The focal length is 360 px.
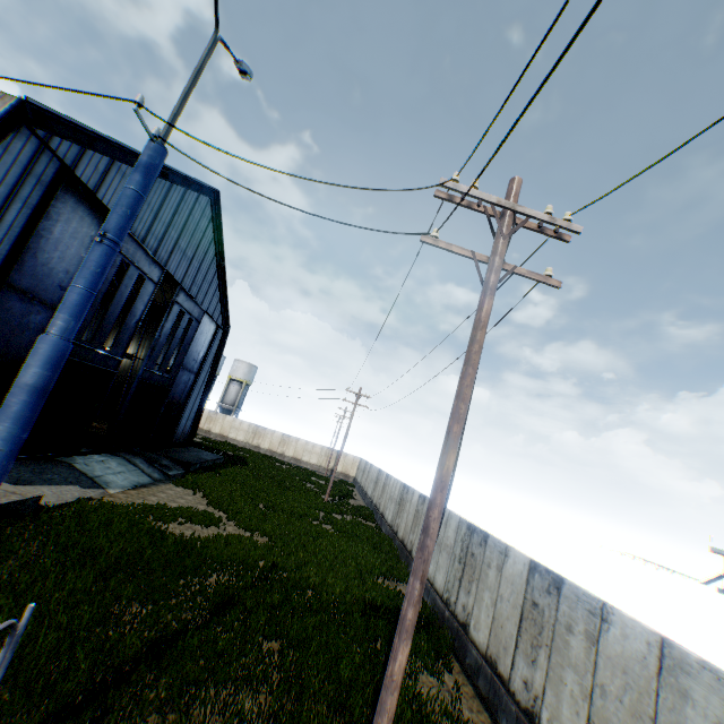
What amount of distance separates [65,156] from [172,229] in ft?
24.5

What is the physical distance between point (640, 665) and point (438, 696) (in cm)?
483

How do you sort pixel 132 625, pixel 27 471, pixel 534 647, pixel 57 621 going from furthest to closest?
pixel 27 471, pixel 534 647, pixel 132 625, pixel 57 621

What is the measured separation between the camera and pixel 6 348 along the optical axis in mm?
13195

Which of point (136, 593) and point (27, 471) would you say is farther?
point (27, 471)

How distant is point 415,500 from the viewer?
2023 cm

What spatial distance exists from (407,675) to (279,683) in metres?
4.04

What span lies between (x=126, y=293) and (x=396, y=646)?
753 inches

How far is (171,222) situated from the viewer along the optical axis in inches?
774

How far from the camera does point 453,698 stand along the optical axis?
341 inches

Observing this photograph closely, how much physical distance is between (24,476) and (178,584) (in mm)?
7987

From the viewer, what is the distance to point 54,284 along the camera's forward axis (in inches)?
564

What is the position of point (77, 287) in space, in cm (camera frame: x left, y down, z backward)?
(318, -83, -405)

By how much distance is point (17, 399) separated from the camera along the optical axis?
3.73 m

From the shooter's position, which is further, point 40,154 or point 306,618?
point 40,154

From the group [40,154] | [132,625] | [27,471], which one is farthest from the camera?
[27,471]

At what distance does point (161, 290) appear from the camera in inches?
1217

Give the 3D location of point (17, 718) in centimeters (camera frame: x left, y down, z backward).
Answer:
(489, 506, -514)

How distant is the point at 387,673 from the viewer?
4.30 m

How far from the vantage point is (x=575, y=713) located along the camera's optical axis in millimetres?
6660

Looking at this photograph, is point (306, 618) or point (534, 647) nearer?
point (534, 647)

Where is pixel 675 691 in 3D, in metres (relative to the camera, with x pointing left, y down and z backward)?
(-4.53, 4.76, -5.23)

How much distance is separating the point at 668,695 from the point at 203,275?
2754 cm
